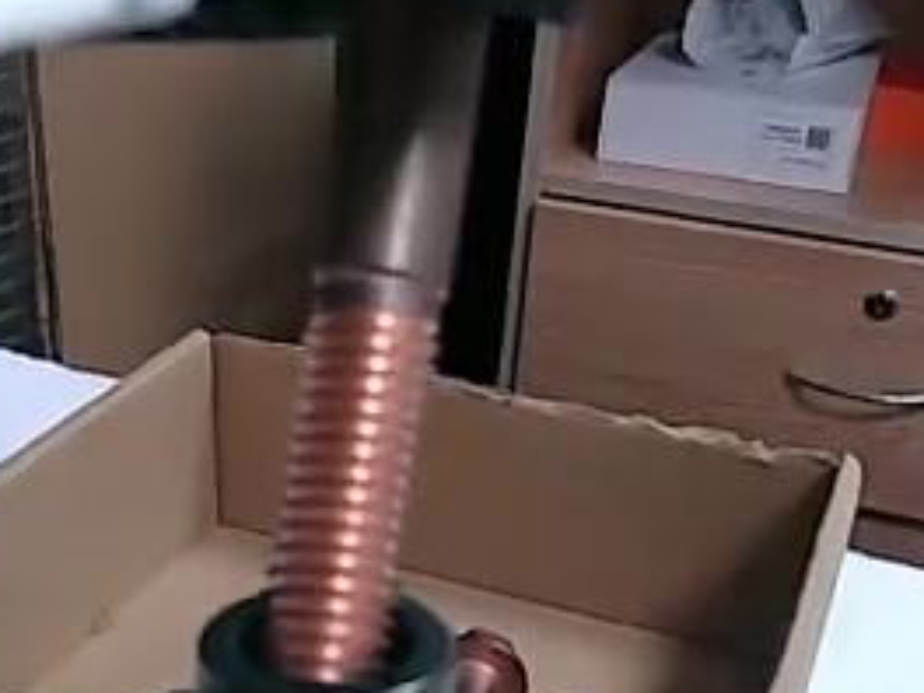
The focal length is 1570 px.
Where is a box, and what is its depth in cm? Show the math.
Location: (782, 131)
Endpoints: (608, 92), (862, 124)
Apparent size = sqrt((862 - 608)^2 + (124 - 92)^2) = 256 px
Actual size ≈ 17.7 cm
Depth = focal length * actual size / apparent size = 1570 * 17.7 / 256 = 108.6 cm
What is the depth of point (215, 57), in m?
1.285
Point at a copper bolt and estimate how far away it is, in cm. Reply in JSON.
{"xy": [495, 680], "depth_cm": 30.8}
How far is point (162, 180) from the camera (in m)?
1.246
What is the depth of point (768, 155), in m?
1.115
